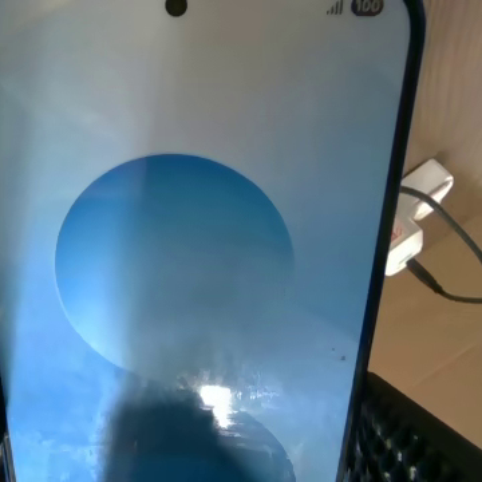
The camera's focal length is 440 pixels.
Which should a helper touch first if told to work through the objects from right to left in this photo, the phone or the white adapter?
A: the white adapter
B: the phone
A
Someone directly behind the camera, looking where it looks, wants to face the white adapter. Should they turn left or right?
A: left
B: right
B
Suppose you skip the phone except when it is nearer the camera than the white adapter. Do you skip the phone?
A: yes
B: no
B
